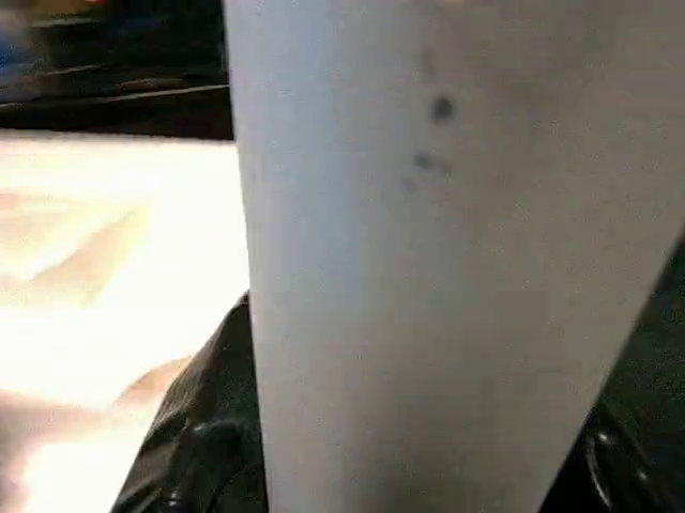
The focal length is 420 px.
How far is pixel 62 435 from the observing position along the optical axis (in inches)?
5.91

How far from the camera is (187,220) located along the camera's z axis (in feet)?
0.896

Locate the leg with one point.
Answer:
(451, 267)

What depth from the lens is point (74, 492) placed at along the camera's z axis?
0.462 feet

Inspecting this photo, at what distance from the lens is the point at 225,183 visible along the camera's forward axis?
33.1 cm
